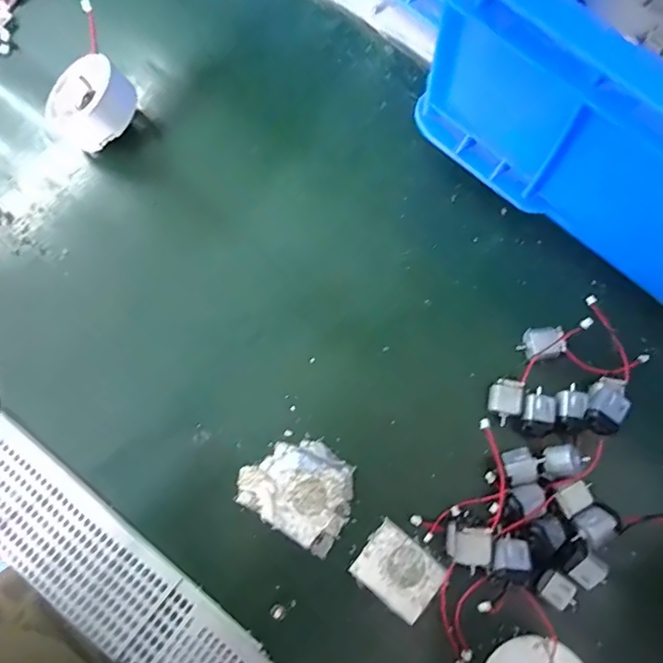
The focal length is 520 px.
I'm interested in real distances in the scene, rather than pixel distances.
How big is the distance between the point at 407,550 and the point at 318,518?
0.179 feet

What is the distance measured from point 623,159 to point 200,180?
26.5 centimetres

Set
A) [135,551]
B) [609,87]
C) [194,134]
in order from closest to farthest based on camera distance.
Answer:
[609,87], [135,551], [194,134]

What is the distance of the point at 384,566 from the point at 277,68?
34.4cm

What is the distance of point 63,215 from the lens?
1.206ft

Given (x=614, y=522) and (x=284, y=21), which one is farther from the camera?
(x=284, y=21)

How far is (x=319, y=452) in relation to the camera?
30.9 centimetres

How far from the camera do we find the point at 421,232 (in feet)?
1.14

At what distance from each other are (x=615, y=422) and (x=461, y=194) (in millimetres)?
173

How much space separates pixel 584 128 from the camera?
0.26 m

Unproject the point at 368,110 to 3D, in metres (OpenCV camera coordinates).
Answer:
(0.027, -0.154, 0.370)

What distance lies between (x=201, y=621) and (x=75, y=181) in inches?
11.69

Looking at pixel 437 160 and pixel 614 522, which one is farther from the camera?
pixel 437 160

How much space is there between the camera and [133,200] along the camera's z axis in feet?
1.22

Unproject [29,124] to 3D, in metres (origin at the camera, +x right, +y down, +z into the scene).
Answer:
(-0.217, -0.149, 0.391)

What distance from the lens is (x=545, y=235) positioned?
339 mm

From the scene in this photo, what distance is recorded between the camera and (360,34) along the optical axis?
38.1 cm

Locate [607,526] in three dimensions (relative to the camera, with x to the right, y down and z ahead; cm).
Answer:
(15.1, 10.7, 27.3)

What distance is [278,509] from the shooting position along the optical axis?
299mm

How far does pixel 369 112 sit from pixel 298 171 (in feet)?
0.21

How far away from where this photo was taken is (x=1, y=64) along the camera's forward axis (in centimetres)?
40.1

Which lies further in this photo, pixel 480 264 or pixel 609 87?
pixel 480 264

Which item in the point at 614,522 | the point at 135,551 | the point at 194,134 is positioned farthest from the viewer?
the point at 194,134
